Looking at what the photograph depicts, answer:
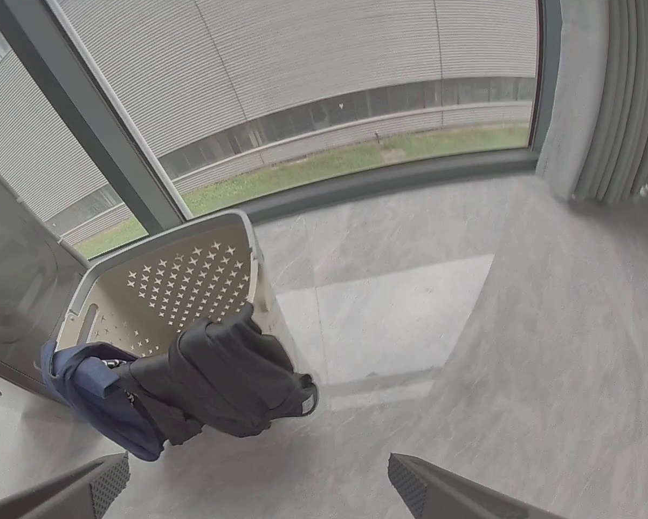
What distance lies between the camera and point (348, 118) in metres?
0.916

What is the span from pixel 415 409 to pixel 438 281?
33.4cm

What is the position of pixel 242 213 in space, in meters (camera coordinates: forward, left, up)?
(0.442, 0.127, 0.077)

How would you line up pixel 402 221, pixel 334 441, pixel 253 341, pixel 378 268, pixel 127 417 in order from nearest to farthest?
pixel 253 341 < pixel 127 417 < pixel 334 441 < pixel 378 268 < pixel 402 221

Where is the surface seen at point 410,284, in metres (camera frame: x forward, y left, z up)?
(0.733, -0.224, -0.060)

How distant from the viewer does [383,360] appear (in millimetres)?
597

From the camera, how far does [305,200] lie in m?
1.006

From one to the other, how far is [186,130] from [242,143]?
189 mm

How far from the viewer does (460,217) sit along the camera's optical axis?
0.885m

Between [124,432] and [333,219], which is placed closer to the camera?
[124,432]

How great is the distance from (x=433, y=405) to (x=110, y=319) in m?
0.693

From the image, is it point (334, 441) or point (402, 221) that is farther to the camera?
point (402, 221)

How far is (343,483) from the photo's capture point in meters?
0.426

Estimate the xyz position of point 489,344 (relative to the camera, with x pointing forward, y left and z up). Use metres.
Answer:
(0.587, -0.377, -0.171)

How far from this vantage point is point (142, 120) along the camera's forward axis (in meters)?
0.761

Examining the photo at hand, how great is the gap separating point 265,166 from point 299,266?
15.69 inches

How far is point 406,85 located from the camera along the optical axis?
0.864 m

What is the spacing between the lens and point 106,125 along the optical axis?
0.658 metres

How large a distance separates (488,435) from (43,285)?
3.390 ft

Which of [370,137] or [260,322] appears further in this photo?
[370,137]

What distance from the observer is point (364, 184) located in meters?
1.006

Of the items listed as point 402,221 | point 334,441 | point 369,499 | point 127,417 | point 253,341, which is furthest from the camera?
point 402,221

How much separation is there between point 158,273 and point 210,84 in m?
0.617
